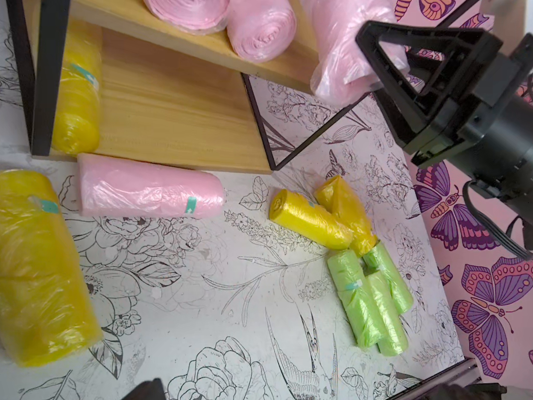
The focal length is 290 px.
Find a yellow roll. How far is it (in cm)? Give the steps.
Position in the image: (37, 297)
Edges: (1, 171), (56, 359)
Size in the image = sqrt((56 - 1)**2 + (359 - 171)**2) = 196 px
True size ~ 13.9 cm
Depth = focal length * true size / size in the image = 290 * 13.9 / 196 = 20.6 cm
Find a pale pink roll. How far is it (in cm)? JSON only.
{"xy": [123, 186], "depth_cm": 27.4}
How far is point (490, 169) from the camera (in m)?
0.201
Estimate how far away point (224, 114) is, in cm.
43.3
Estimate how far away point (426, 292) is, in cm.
69.9
